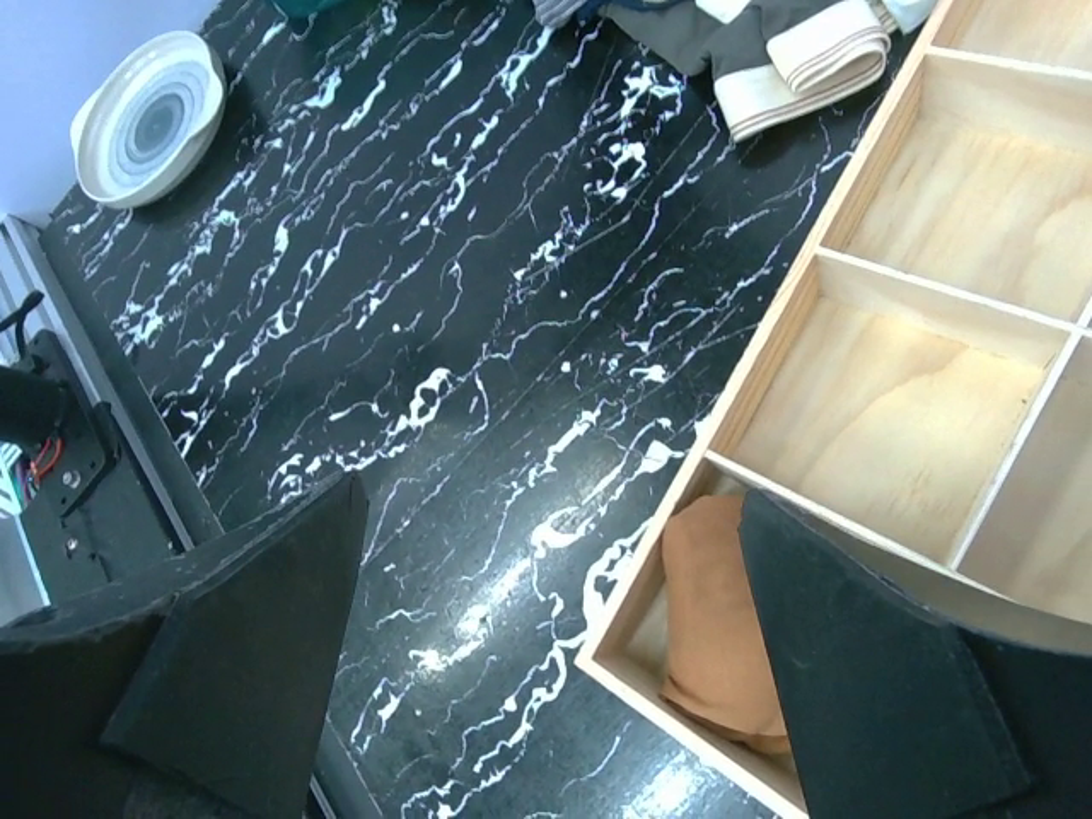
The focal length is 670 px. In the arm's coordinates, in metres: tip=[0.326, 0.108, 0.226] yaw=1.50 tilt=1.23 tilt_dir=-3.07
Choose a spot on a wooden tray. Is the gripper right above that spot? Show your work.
Wooden tray: at (908, 396)
Where the gripper would land: (689, 572)
Error right in the picture ≈ 0.103 m
Error up in the picture ≈ 0.082 m
Picture right, in the arm's axes = (cos(yaw), sin(yaw)) = (cos(1.50), sin(1.50)) = (0.071, 0.997)
Picture up, in the arm's axes = (-sin(yaw), cos(yaw)) = (-0.997, 0.071)
Move = error right × picture right + error up × picture up = 0.103 × (0.071, 0.997) + 0.082 × (-0.997, 0.071) = (-0.074, 0.109) m
New position = tip + move = (0.326, 0.108) + (-0.074, 0.109) = (0.252, 0.217) m
Distance to move = √((-0.074)² + 0.109²) = 0.132 m
Lined up (within 0.02 m)? 0.132 ≥ 0.02, so no
